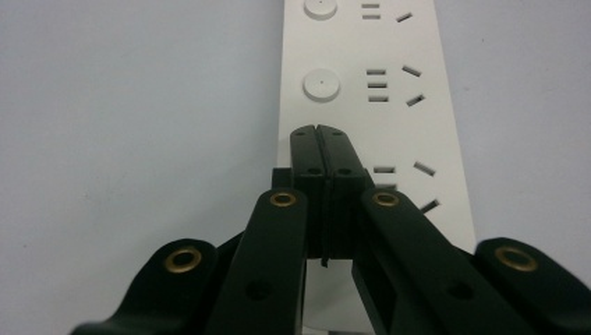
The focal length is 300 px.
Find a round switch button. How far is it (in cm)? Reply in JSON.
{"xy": [322, 85], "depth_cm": 12.5}
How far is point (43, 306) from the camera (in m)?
0.127
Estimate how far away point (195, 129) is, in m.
0.154
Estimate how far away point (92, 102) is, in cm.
16.3
